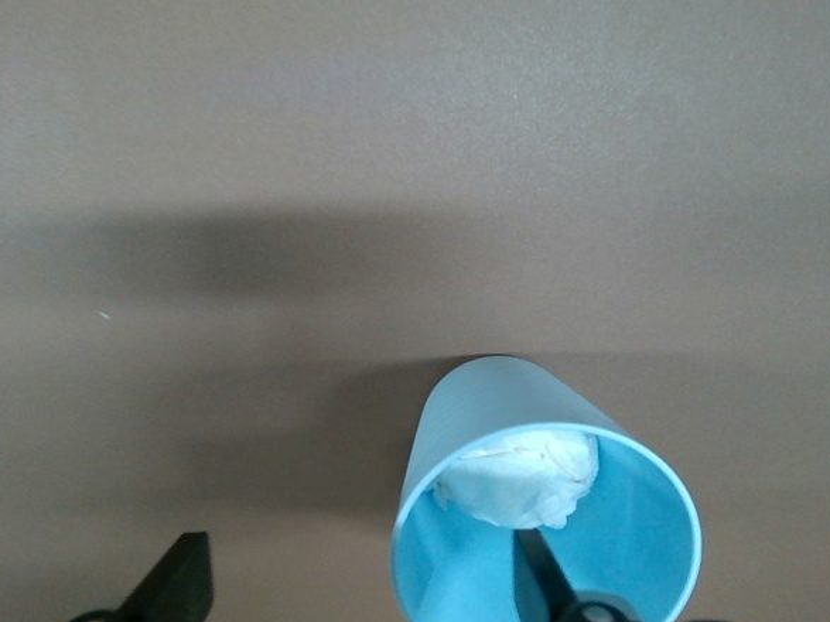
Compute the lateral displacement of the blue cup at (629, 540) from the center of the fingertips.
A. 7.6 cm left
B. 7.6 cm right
B
